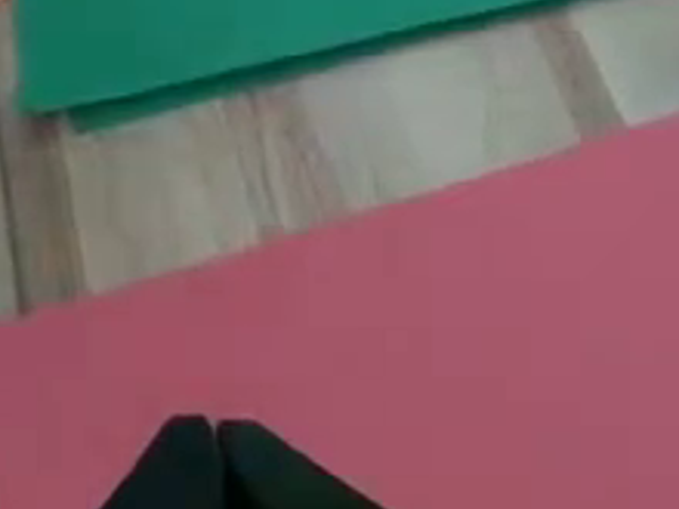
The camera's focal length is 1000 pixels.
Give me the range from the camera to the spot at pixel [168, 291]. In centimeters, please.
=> Approximately 23.8 cm.
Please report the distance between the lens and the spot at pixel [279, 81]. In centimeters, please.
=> Approximately 26.4 cm.
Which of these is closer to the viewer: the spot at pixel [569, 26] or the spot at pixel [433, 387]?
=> The spot at pixel [433, 387].
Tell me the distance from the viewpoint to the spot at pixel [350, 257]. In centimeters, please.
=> Approximately 23.9 cm.
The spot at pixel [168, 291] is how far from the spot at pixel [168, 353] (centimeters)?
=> Approximately 1.6 cm.
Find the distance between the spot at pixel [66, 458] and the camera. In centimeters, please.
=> Approximately 22.1 cm.
